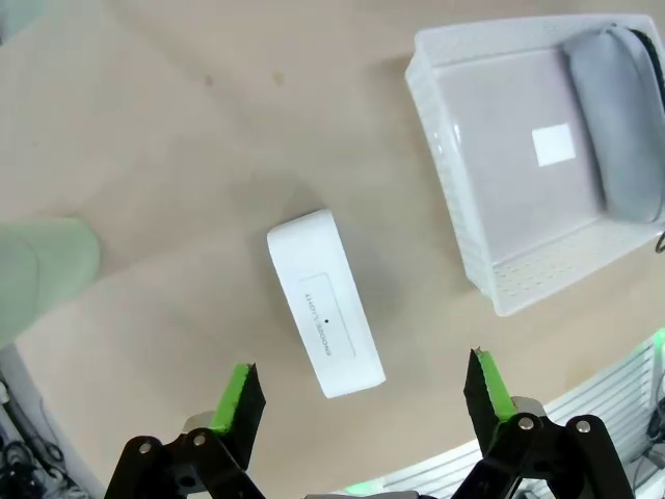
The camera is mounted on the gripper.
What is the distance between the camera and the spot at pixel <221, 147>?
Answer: 29 cm
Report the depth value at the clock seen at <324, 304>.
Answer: 25 cm
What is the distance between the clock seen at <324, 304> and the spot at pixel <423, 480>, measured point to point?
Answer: 48 cm
